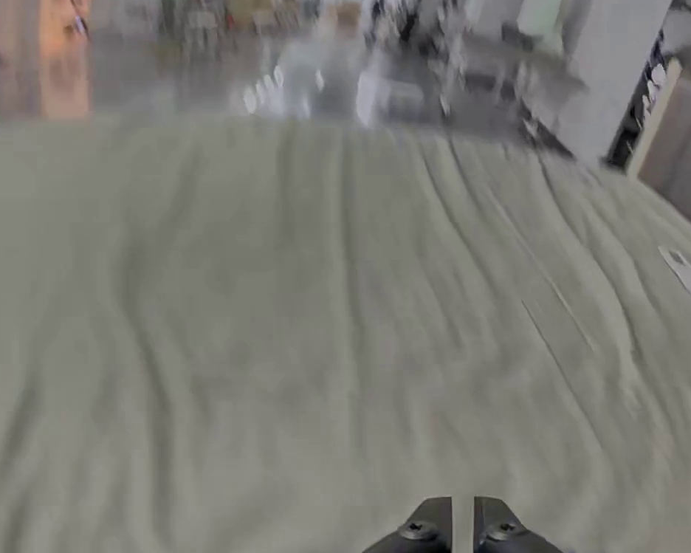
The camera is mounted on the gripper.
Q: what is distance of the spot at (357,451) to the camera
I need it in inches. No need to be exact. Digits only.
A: 11
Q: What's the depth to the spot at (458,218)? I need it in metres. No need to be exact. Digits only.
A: 0.60
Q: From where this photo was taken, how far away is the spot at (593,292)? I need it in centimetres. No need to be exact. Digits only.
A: 49
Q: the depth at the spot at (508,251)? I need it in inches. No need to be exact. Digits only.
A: 21
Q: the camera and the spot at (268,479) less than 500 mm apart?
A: yes
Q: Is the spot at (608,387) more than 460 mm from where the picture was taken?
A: no
